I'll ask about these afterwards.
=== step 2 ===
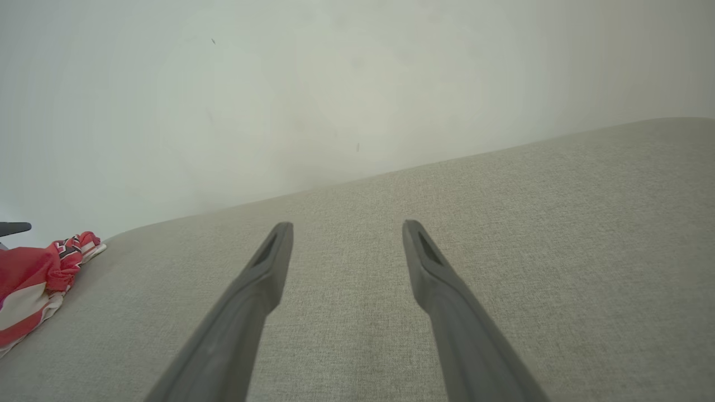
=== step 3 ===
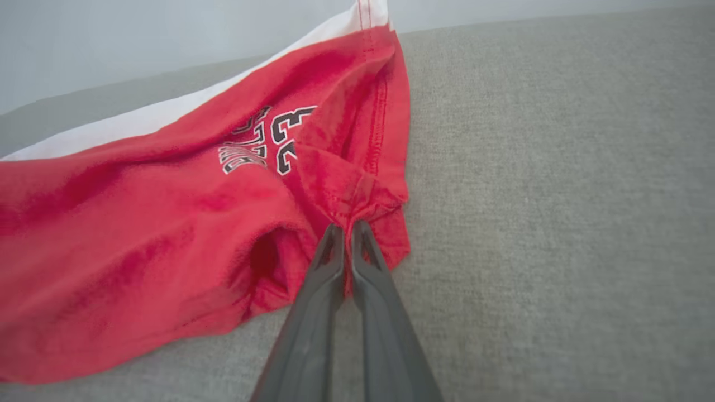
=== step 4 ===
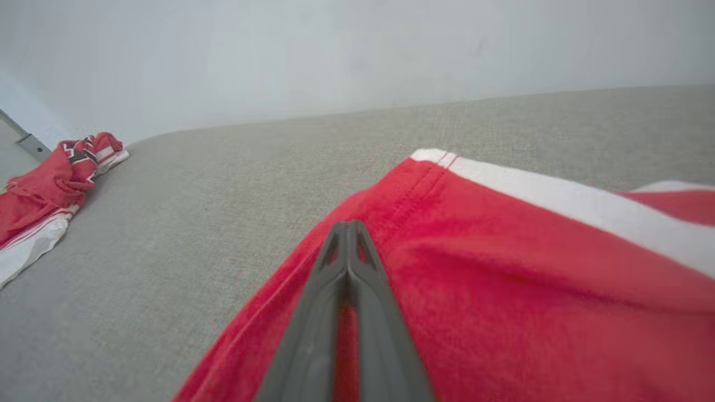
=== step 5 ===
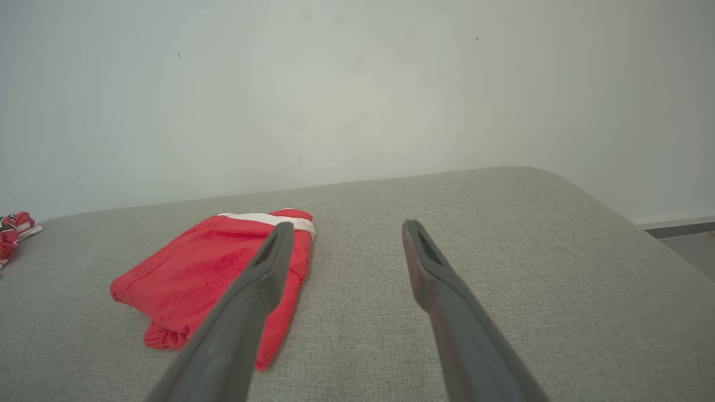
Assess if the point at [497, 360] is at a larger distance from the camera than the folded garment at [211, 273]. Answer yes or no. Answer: No
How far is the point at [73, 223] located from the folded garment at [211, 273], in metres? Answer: 0.443
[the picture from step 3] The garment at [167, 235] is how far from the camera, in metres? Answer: 0.123
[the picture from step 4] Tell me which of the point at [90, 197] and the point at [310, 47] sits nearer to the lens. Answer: point at [90, 197]
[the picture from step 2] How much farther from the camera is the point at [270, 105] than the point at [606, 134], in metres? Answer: 0.202
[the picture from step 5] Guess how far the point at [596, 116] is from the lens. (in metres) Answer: 0.556
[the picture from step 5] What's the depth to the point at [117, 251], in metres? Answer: 0.356
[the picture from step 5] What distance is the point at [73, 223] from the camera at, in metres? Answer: 0.472
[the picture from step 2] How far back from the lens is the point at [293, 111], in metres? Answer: 0.505
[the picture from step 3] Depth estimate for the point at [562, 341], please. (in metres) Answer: 0.081
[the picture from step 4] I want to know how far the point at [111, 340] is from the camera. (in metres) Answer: 0.146
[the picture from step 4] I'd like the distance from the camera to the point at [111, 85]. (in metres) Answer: 0.579
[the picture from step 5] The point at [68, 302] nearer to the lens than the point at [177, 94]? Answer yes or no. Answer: Yes
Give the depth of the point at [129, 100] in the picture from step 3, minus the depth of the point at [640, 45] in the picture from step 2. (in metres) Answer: -0.113
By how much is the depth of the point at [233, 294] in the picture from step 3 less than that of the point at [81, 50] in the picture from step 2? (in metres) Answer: 0.390
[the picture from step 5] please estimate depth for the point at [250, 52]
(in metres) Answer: 0.513
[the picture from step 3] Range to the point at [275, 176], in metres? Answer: 0.126
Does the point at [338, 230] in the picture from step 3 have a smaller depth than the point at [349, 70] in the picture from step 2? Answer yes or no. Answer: Yes
